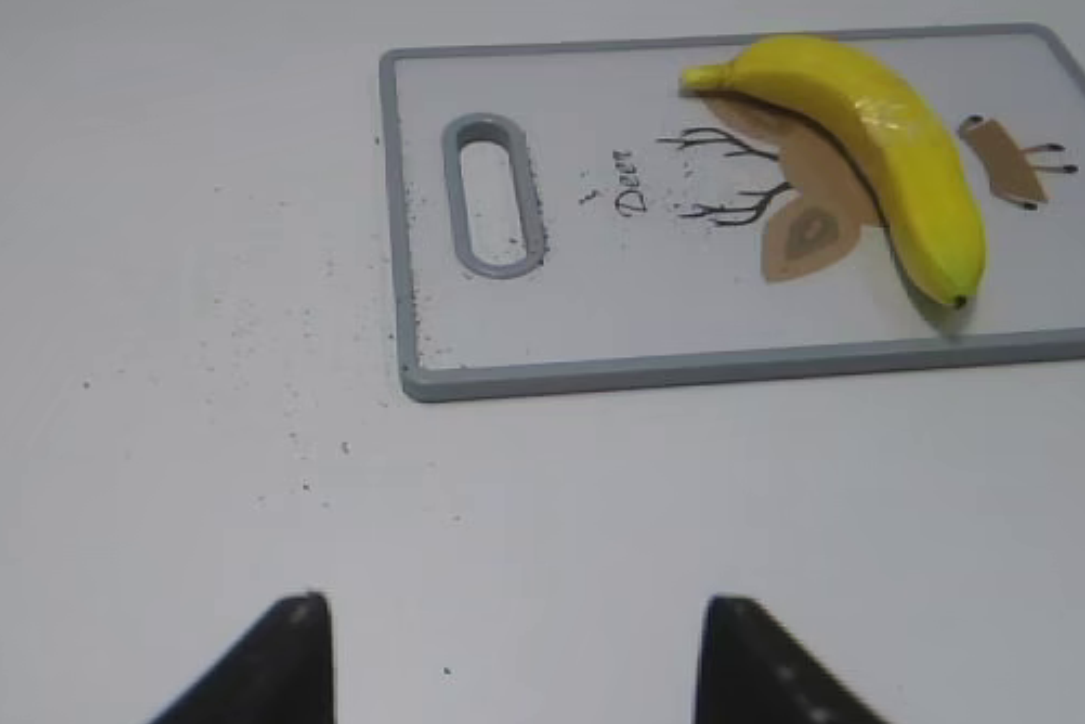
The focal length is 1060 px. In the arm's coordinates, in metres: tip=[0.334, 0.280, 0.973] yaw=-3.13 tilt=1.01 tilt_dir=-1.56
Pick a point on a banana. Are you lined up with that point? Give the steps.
Banana: at (871, 122)
Spot straight below the gripper: below the picture
Gap right in the picture ≈ 0.161 m
Gap up in the picture ≈ 0.333 m
Picture right, in the arm's axes = (cos(yaw), sin(yaw)) = (cos(-3.13), sin(-3.13)) = (-1.000, -0.012)
Picture up, in the arm's axes = (-sin(yaw), cos(yaw)) = (0.012, -1.000)
Move = gap right × picture right + gap up × picture up = 0.161 × (-1.000, -0.012) + 0.333 × (0.012, -1.000) = (-0.157, -0.335) m
Goal = tip + move = (0.334, 0.280) + (-0.157, -0.335) = (0.177, -0.055) m
Length of the move = √((-0.157)² + (-0.335)²) = 0.370 m
Lined up (within 0.02 m)? 0.370 ≥ 0.02, so no
